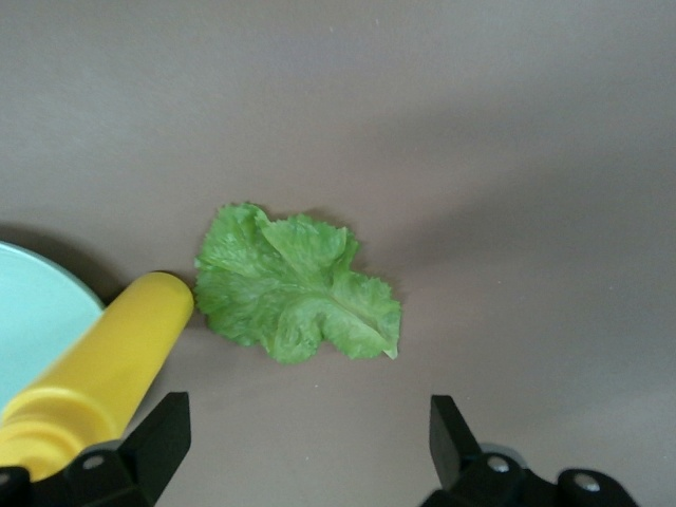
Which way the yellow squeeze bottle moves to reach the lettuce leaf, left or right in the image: right.
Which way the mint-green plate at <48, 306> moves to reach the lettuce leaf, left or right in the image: right.
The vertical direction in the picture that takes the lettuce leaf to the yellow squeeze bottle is down.
